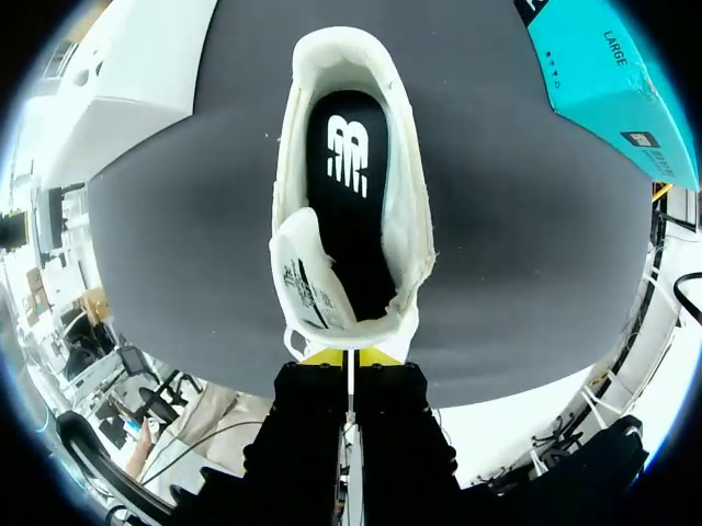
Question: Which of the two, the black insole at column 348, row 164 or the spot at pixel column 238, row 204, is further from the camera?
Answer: the spot at pixel column 238, row 204

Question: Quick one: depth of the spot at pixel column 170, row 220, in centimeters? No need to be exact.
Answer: 22 centimeters

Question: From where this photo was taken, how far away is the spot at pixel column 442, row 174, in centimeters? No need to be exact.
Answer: 19 centimeters

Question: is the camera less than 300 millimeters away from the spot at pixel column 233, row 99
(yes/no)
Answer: yes

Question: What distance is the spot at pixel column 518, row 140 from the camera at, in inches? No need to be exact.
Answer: 7 inches

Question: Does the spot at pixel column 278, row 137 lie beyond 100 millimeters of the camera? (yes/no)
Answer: yes

